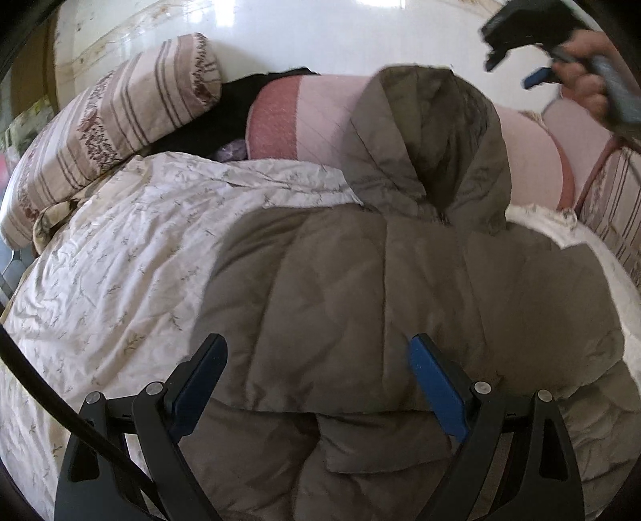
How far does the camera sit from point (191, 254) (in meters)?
0.28

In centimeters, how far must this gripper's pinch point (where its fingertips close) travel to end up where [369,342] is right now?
3.0

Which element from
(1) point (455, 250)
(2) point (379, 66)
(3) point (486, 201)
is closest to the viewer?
(1) point (455, 250)

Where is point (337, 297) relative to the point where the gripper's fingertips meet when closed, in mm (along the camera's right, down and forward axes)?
(11, -17, 21)

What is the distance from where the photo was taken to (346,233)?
188mm

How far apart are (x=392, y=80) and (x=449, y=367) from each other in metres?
0.35

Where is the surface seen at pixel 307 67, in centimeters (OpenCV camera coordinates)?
(-3.1, -52.0, 48.6)

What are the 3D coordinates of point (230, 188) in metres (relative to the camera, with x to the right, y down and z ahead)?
(-0.146, -0.131, 0.376)

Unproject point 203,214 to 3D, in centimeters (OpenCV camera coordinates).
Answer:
(-17.1, -8.0, 33.2)

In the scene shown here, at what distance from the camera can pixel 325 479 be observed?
0.10m

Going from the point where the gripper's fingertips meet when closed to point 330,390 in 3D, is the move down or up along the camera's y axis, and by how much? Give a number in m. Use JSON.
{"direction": "down", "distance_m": 0.031}

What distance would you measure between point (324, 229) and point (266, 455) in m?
0.16

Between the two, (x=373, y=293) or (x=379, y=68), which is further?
(x=379, y=68)

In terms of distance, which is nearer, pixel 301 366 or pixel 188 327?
pixel 301 366

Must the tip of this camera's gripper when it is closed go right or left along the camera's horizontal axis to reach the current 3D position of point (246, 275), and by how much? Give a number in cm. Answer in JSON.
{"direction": "left", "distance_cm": 5.0}

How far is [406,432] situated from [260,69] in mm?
765

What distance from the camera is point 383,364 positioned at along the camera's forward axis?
0.415 feet

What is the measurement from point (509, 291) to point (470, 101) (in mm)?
339

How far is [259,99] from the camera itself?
15.78 inches

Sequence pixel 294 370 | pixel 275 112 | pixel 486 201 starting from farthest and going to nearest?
pixel 275 112, pixel 486 201, pixel 294 370

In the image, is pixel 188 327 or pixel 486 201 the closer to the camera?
pixel 188 327

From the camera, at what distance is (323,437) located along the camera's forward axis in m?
0.12

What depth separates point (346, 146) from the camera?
0.976 feet

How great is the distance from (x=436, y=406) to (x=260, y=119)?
0.48 metres

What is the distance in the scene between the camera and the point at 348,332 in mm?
137

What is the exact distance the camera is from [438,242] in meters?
0.19

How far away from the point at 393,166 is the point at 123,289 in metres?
0.37
